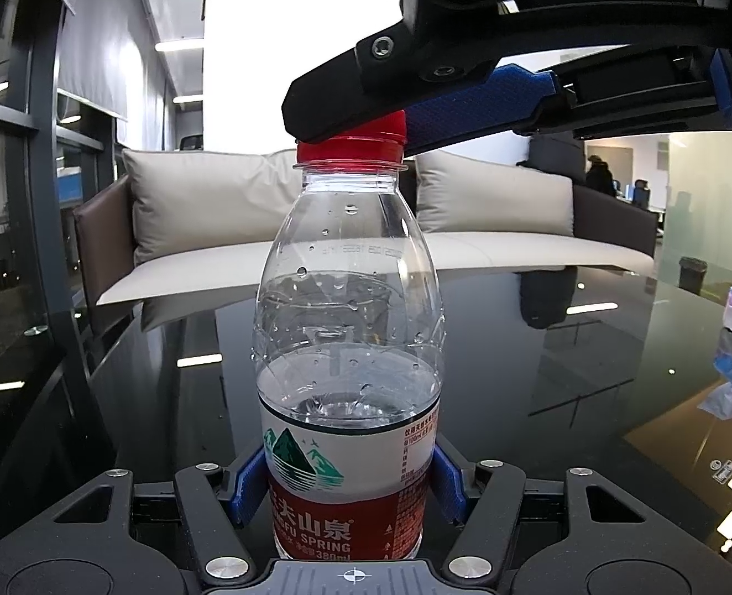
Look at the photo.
Distance from camera to the beige sofa seen at (226, 203) minus distance to the red cap seen at (351, 138): what is it, in centimeters? -> 113.3 centimetres, approximately.
In this image, is the spot at pixel (301, 469) over 20 centimetres away from the camera? Answer yes or no. -> No.
How far is the spot at pixel (166, 385) from where the picture was taken, in centimeters? -> The spot at pixel (166, 385) sits about 30.9 centimetres away.
Camera-to-spot at pixel (475, 166) range, in centimeters? -> About 148.1 centimetres from the camera.
What distance is the spot at pixel (217, 160) from the camera at, in centimeters? -> 123.9 centimetres or so.
distance the red cap seen at (351, 138) and the beige sofa seen at (226, 203)
Measure in centimeters. -> About 124.3 centimetres.
